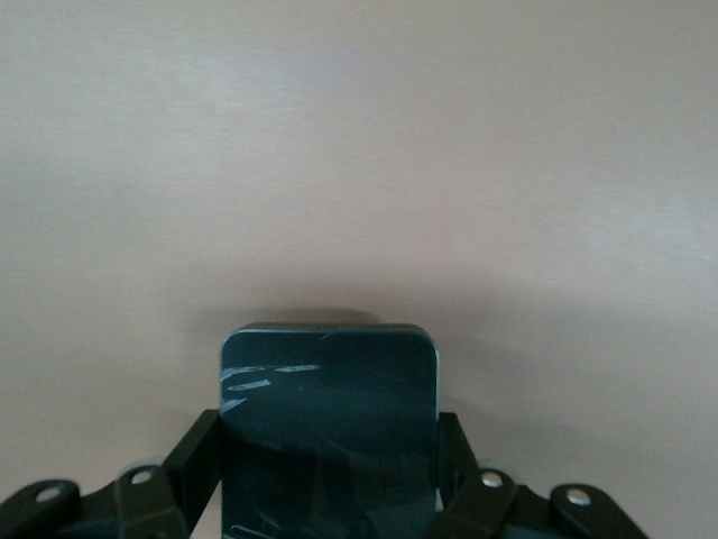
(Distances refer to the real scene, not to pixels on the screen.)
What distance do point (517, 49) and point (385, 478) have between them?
0.528 feet

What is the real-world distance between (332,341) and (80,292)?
0.106m

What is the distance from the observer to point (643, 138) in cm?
17.0

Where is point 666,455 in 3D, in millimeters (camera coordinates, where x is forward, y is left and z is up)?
(185, -131, -79)

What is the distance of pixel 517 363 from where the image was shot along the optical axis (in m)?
0.178

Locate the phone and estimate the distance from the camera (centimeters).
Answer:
(328, 431), 13.7 centimeters

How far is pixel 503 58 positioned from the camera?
0.539ft

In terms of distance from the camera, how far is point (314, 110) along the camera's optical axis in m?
0.164

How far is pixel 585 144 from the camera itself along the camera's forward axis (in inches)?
6.66

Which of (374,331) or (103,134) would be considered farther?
(103,134)

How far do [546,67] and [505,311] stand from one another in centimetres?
9.6

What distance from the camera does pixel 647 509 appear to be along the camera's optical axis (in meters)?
0.187

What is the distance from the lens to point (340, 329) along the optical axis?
138mm

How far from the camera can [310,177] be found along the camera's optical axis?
0.546 feet

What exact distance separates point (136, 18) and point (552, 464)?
0.790 ft

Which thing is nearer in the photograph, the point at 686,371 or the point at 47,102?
the point at 47,102

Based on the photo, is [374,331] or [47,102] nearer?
[374,331]

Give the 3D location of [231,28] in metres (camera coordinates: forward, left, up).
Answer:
(0.159, 0.048, 0.090)
